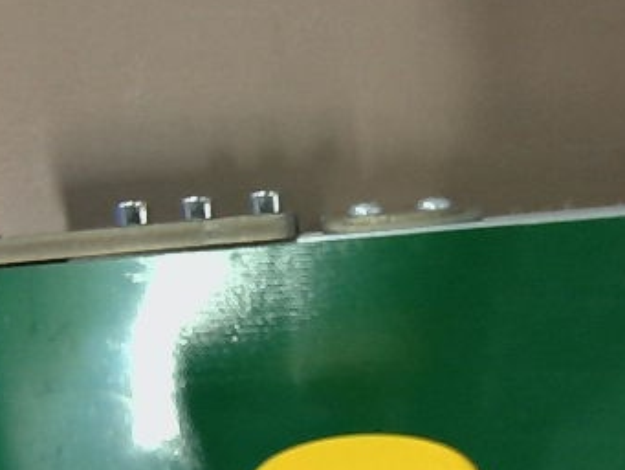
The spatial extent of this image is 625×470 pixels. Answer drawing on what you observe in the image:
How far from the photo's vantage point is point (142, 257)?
0.584 feet

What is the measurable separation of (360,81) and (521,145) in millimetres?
49

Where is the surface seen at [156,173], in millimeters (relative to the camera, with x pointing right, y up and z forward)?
(-44, 17, 247)

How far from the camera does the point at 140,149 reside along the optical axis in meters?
0.247

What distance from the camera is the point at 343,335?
17.9 cm

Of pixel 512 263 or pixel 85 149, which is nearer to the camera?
pixel 512 263

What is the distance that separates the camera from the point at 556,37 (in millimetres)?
243

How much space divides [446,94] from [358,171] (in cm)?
3.3

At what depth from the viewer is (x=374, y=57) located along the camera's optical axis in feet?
0.801

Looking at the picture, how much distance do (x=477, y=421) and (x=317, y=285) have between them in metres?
0.045

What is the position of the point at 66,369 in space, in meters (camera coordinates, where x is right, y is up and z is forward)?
(-0.052, -0.029, 0.180)

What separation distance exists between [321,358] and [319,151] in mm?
83

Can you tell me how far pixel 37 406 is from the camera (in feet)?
0.594

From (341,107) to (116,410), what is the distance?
0.360 feet

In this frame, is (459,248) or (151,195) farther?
(151,195)

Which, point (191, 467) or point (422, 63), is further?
point (422, 63)

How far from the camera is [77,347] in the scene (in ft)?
0.590

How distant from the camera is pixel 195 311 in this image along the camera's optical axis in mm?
179

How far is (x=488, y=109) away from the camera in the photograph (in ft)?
0.801

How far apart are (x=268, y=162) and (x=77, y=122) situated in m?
0.055

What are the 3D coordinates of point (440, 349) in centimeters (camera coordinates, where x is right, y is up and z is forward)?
(2.7, -2.4, 17.9)
